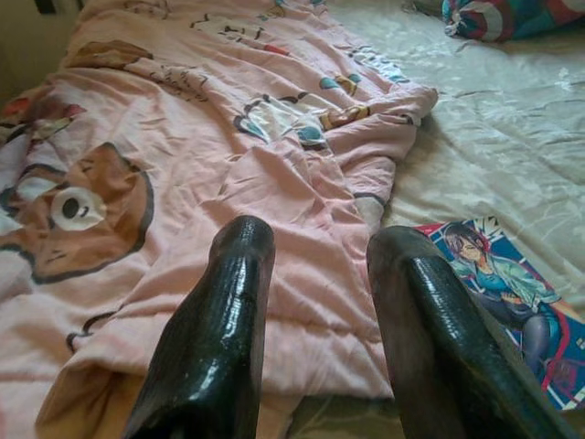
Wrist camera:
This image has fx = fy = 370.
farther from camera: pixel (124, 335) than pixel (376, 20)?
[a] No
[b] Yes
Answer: a
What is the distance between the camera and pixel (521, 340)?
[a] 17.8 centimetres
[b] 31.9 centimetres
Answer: b
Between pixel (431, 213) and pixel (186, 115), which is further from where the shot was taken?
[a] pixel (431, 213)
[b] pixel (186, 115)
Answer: b
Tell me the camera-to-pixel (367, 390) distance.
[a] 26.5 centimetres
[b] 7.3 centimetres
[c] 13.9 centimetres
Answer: a
